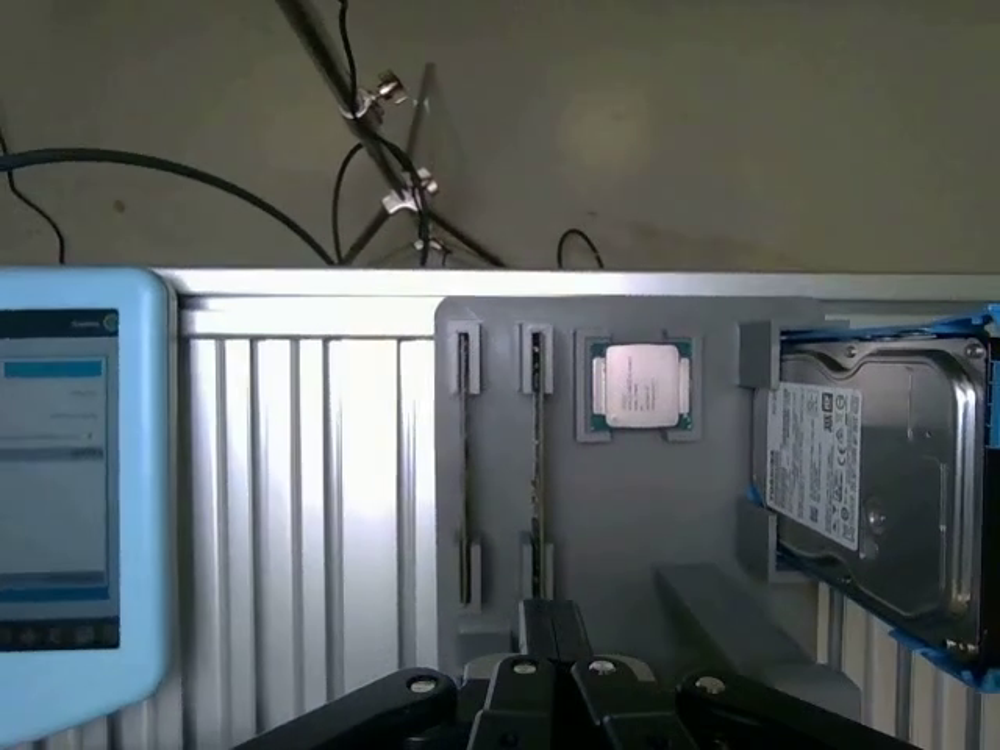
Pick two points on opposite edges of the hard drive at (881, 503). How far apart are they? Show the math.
Physical size: about 10.0 cm
Edge pixels: (880, 340), (883, 618)
Apparent size = sqrt((883 - 880)^2 + (618 - 340)^2) = 278 px
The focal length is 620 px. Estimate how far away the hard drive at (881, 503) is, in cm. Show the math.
Depth = focal length * physical size / apparent size = 620 * 10.0 / 278 = 22.3 cm
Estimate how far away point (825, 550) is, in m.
0.253
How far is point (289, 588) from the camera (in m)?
0.336
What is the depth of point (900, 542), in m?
0.207
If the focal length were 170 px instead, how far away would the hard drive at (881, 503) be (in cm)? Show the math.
Depth = focal length * physical size / apparent size = 170 * 10.0 / 278 = 6.1 cm
